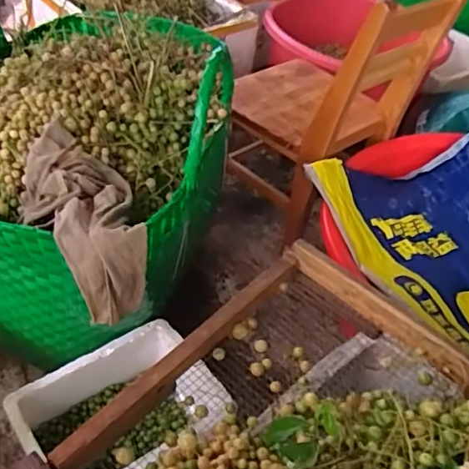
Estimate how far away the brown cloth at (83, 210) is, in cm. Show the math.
Edges: (32, 145), (143, 303)
Real span ≈ 26.2 cm
Span in the image = √((143 - 32)² + (303 - 145)²) = 193 px
Focal length ≈ 530 px
Depth = focal length · real span / span in the image = 530 · 26.2 / 193 = 71.9 cm
